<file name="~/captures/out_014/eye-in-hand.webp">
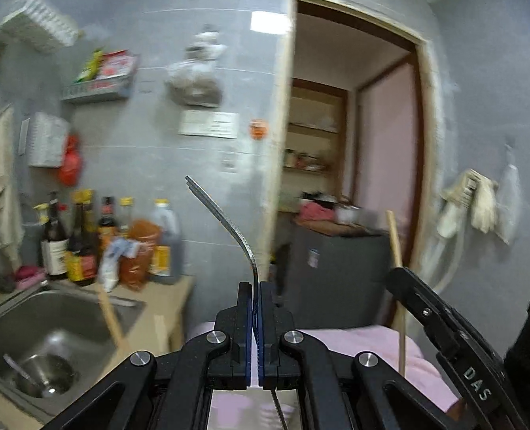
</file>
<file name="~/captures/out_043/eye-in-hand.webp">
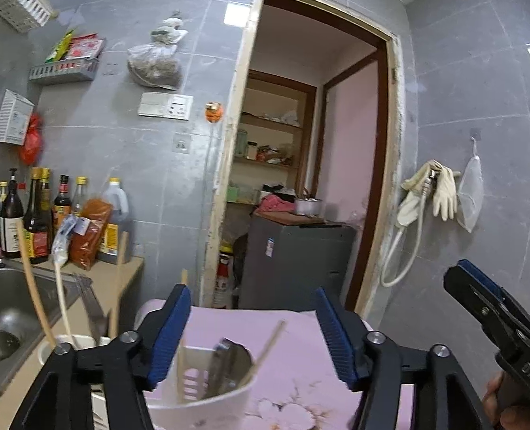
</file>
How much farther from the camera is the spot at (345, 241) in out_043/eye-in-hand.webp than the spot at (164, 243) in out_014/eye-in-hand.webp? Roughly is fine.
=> 705 millimeters.
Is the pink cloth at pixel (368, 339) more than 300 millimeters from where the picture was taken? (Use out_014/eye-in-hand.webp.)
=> Yes.
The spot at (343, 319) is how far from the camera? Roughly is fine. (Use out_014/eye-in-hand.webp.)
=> Approx. 1266 millimeters.
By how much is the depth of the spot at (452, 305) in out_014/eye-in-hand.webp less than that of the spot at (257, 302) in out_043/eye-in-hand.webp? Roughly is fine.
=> 652 millimeters.
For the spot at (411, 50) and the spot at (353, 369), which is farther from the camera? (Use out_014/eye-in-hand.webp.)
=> The spot at (411, 50).
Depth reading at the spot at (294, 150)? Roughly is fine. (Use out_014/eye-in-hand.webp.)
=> Approx. 2073 millimeters.
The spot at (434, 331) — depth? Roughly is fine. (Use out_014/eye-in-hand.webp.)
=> Approx. 97 millimeters.
